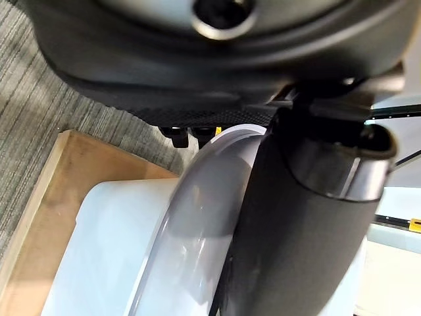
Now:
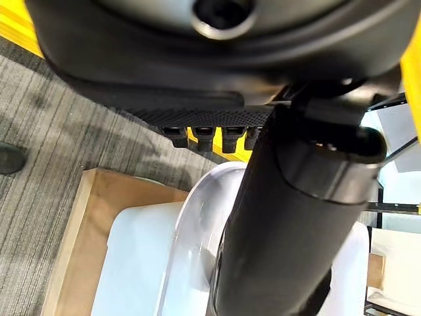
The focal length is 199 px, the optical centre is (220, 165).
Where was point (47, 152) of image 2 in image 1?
[17, 104]
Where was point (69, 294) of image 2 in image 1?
[23, 274]
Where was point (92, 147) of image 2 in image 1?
[73, 107]
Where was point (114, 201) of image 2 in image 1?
[89, 172]
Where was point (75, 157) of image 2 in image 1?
[51, 116]
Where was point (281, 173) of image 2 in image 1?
on the gripper
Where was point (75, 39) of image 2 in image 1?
on the gripper
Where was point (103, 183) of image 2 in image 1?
[78, 149]
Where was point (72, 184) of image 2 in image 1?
[44, 147]
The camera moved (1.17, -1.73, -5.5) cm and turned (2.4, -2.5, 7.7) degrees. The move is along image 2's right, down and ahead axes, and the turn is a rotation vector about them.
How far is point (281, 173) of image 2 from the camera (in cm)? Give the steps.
In image 1: it moves with the camera, so can't triangulate
Estimated depth ≈ 6.1 cm
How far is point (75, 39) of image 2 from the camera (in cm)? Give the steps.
In image 1: it moves with the camera, so can't triangulate
Estimated depth ≈ 4.4 cm
